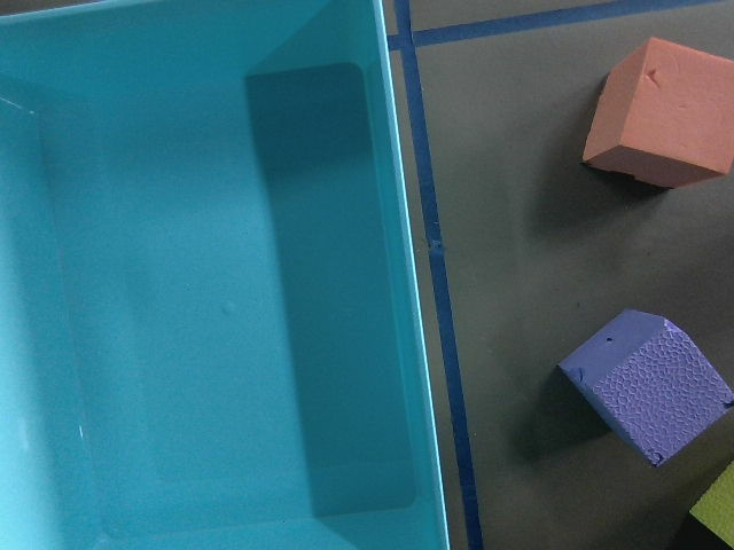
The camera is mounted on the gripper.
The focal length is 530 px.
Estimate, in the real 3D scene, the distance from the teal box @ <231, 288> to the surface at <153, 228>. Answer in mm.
65 millimetres
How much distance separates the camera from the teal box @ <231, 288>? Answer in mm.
358 millimetres
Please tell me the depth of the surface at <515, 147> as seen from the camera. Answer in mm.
350 millimetres
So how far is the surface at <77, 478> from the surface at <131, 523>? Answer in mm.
49 millimetres
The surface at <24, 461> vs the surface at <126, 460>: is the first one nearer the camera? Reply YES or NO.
YES
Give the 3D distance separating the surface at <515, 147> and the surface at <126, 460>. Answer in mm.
337 millimetres
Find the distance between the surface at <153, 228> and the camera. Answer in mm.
356 millimetres
